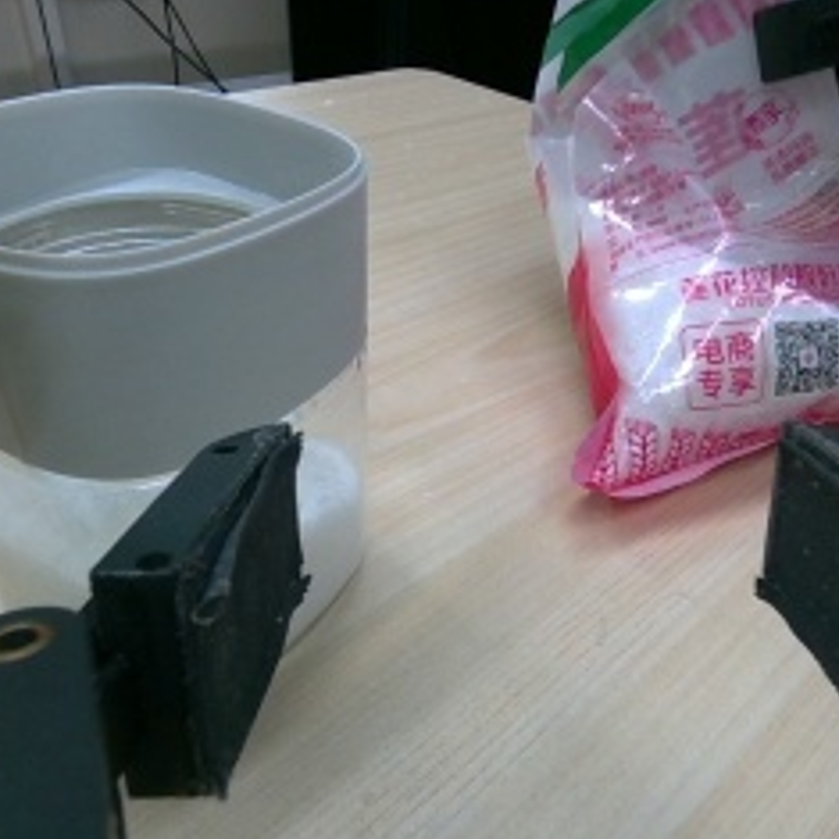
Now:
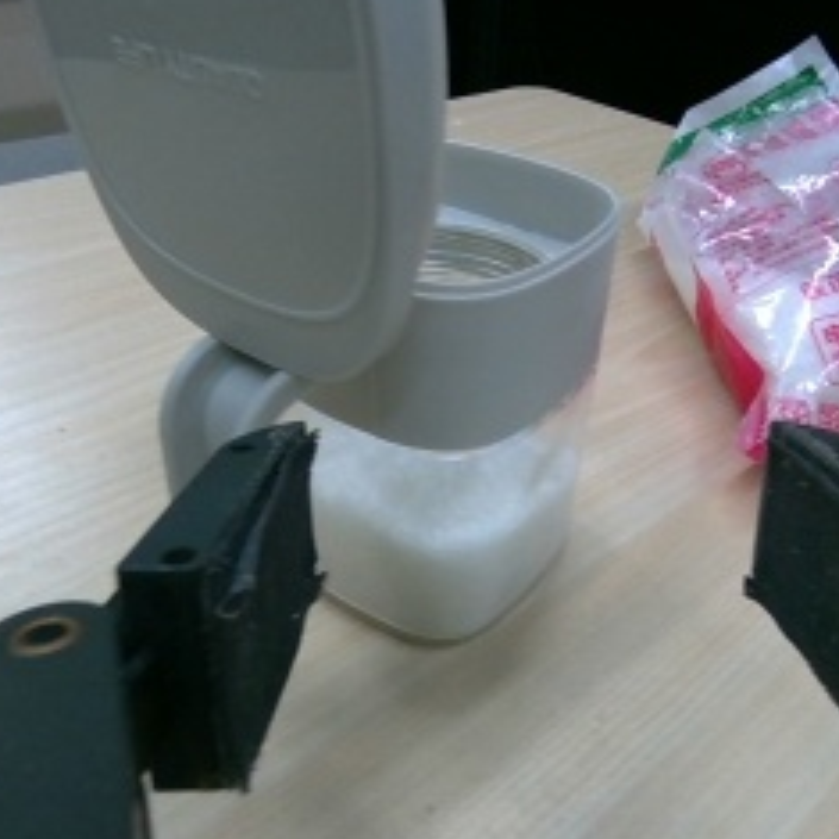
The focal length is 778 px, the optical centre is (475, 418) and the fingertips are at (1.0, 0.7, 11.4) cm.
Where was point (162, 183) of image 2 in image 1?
out of view
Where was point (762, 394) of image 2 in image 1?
[613, 407]
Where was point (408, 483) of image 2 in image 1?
[79, 520]
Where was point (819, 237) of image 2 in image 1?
[716, 221]
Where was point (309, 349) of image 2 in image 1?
out of view
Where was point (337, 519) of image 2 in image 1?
[19, 564]
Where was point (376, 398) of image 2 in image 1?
[8, 411]
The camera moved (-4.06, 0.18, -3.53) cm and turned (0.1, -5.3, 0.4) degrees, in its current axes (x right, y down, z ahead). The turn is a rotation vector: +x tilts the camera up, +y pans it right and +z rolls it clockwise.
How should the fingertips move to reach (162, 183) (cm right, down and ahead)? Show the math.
In image 1: out of view, so can't triangulate
Estimated depth ≈ 12.8 cm
Right of the camera = (x − centre x) × depth / focal length = (162 − 475) × 12.8 / 778 = -5.1 cm
Down from the camera = (y − centre y) × depth / focal length = (183 − 418) × 12.8 / 778 = -3.9 cm
Offset = (right, down, depth) − fingertips = (-5.1, -3.9, 12.8) − (1.0, 0.7, 11.4) = (-6.1, -4.6, 1.4) cm
Is that point where the fingertips would close? no
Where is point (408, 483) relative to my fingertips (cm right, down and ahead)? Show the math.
In image 1: (79, 520)
Lens distortion: small
Without the rotation = (79, 520) rotated by (-0.1, 5.3, -0.4) degrees = (166, 520)
Shift in x = 166 − 408 = -242 px
Pixels from centre = 166 − 475 = -309 px
Depth = (focal length × move right − pixels from centre × move ahead) / shift = (778 × (-4.06) − (-309) × (-3.53)) / (-242) = (-3158.68 − 1090.77) / (-242) = -4249.45 / (-242) = 17.6 cm
Right of the camera = (x − centre x) × depth / focal length = (408 − 475) × 17.6 / 778 = -1.5 cm
Down from the camera = (y − centre y) × depth / focal length = (483 − 418) × 17.6 / 778 = 1.5 cm
Offset = (right, down, depth) − fingertips = (-1.5, 1.5, 17.6) − (1.0, 0.7, 11.4) = (-2.5, 0.8, 6.2) cm
Is that point where the fingertips would close? no
